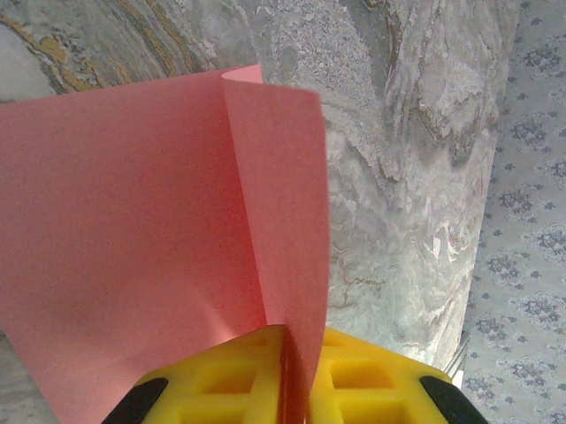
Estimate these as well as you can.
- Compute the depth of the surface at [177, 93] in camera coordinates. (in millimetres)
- 99 millimetres.
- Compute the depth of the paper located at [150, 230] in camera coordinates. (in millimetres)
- 100 millimetres.
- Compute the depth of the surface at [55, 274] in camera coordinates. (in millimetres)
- 85 millimetres.
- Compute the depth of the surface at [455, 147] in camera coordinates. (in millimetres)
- 352 millimetres.
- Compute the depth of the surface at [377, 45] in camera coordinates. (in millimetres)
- 195 millimetres.
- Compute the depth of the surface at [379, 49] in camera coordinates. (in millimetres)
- 197 millimetres.
